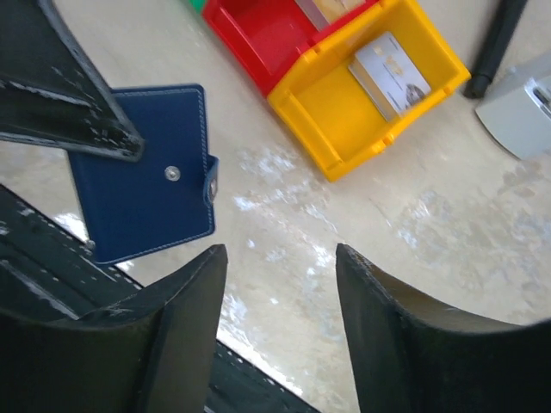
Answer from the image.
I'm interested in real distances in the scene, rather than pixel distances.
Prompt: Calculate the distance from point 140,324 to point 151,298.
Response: 2.2cm

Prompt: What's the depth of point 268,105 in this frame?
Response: 40.6cm

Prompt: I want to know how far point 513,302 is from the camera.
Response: 42.4cm

